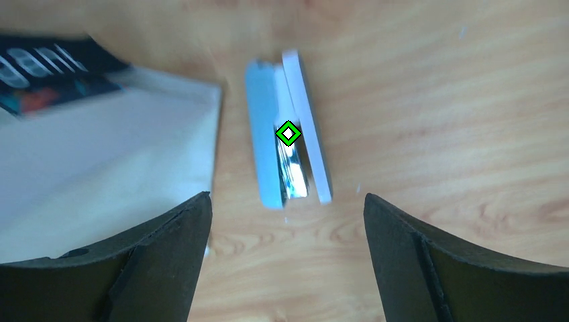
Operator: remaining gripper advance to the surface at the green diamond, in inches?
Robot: Approximately 2.3 inches.
